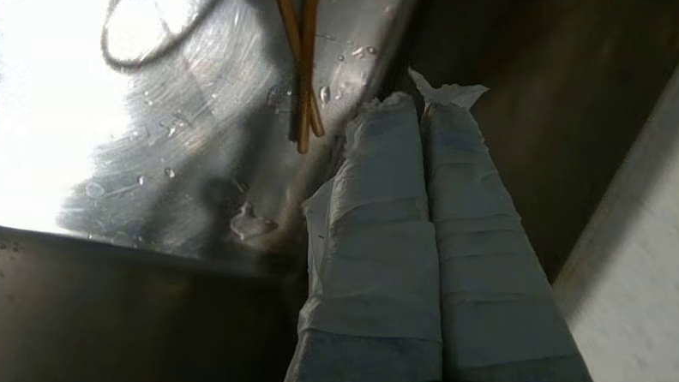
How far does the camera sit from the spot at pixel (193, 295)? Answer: The spot at pixel (193, 295) lies at roughly 361 mm from the camera.
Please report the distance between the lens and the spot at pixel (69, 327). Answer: The camera is separated from the spot at pixel (69, 327) by 316 mm.
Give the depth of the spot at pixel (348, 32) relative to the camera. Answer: The spot at pixel (348, 32) has a depth from the camera of 350 mm.
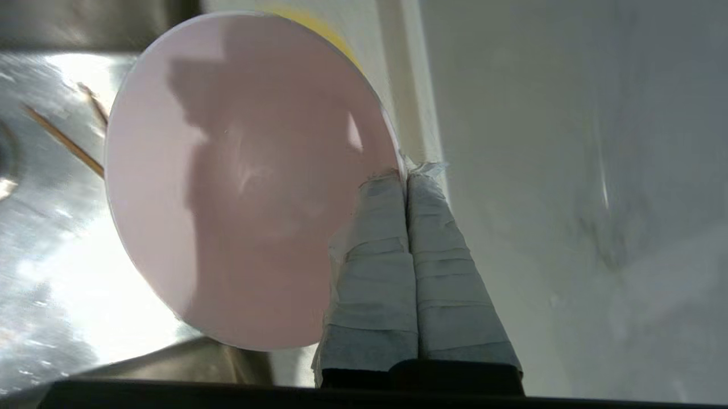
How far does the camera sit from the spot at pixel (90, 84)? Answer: The spot at pixel (90, 84) lies at roughly 393 mm from the camera.
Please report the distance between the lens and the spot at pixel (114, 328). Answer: The camera is separated from the spot at pixel (114, 328) by 424 mm.
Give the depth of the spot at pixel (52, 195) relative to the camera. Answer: The spot at pixel (52, 195) has a depth from the camera of 395 mm.
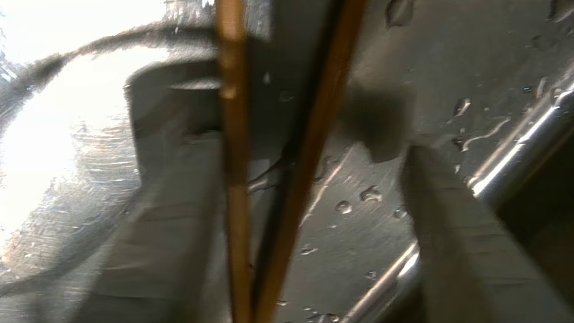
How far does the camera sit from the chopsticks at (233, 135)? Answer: The chopsticks at (233, 135) lies at roughly 122 mm from the camera.
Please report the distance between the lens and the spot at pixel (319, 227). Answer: The camera is separated from the spot at pixel (319, 227) by 147 mm.
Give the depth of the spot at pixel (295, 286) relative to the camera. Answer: The spot at pixel (295, 286) has a depth from the camera of 156 mm.
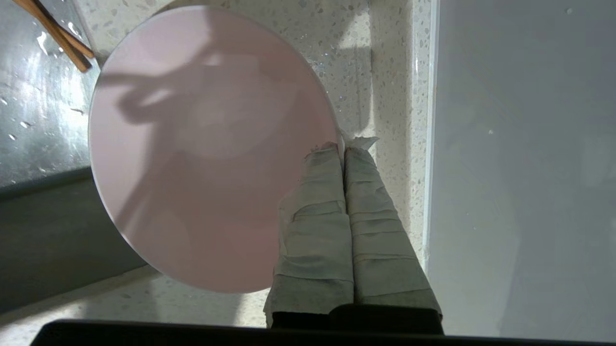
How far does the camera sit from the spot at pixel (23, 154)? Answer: The spot at pixel (23, 154) lies at roughly 325 mm from the camera.
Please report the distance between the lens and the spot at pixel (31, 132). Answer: The camera is separated from the spot at pixel (31, 132) by 322 mm.
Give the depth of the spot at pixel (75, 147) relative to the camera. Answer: The spot at pixel (75, 147) has a depth from the camera of 338 mm.
